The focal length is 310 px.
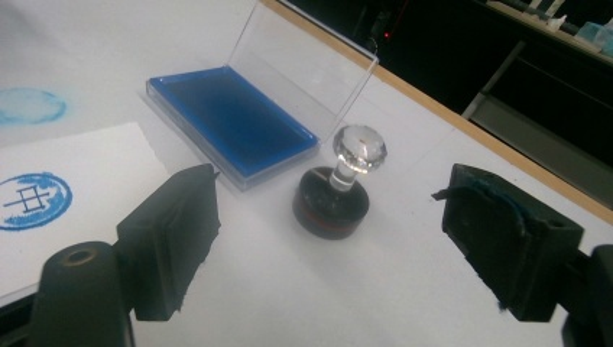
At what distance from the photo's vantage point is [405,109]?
410 millimetres

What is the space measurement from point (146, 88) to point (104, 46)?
0.088 metres

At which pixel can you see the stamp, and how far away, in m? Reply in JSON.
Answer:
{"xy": [333, 195], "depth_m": 0.215}

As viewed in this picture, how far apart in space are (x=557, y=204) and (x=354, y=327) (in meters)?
0.306

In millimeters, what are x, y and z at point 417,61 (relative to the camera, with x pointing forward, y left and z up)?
(1824, -654, 660)

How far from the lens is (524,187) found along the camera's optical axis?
13.90 inches

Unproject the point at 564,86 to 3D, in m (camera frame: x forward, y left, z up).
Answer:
(1.324, -1.104, 0.377)

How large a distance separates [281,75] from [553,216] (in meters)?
0.262

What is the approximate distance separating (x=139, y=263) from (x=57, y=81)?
0.269 meters

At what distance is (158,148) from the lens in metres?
0.234

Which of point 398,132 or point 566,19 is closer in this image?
point 398,132

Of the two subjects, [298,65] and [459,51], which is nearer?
[298,65]

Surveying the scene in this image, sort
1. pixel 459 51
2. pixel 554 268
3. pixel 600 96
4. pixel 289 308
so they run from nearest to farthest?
pixel 554 268, pixel 289 308, pixel 600 96, pixel 459 51

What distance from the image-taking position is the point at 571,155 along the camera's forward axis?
4.614ft

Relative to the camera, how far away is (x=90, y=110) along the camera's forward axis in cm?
24.1

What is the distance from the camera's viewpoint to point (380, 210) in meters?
0.258

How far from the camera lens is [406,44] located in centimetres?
186.4

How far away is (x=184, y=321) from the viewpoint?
0.157 m
